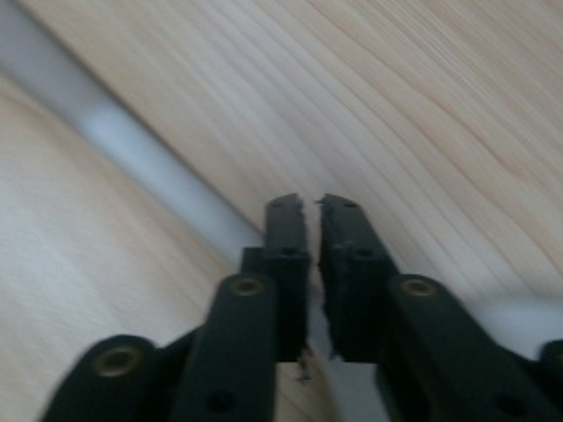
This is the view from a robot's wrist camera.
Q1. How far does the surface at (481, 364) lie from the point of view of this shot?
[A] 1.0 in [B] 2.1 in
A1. [B] 2.1 in

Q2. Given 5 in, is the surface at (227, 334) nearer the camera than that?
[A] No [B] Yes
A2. [B] Yes

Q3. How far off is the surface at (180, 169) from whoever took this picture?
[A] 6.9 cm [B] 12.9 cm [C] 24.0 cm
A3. [B] 12.9 cm

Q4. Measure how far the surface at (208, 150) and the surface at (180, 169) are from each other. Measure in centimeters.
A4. 1.2 cm

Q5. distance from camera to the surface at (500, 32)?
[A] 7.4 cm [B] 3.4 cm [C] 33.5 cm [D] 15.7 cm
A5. [D] 15.7 cm

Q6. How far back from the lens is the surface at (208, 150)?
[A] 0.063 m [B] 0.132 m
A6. [B] 0.132 m

